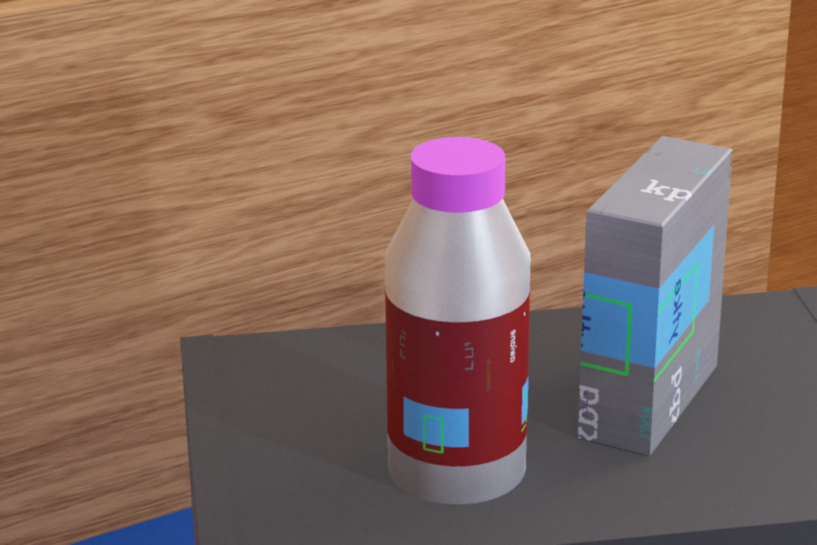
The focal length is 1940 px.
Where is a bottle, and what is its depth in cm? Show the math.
Pixel: (457, 329)
Edge pixels: (457, 137), (457, 503)
Size in the image = 503 − 137 = 366 px
Real size ≈ 12.3 cm
Distance = focal length × real size ÷ size in the image = 1940 × 12.3 ÷ 366 = 65.2 cm
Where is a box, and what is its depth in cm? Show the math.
Pixel: (653, 293)
Edge pixels: (639, 453), (662, 136)
Size in the image = √((662 − 639)² + (453 − 136)²) = 318 px
Real size ≈ 11.4 cm
Distance = focal length × real size ÷ size in the image = 1940 × 11.4 ÷ 318 = 69.5 cm
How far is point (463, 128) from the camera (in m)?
1.141
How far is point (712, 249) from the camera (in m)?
0.693
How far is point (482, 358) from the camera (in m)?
0.627
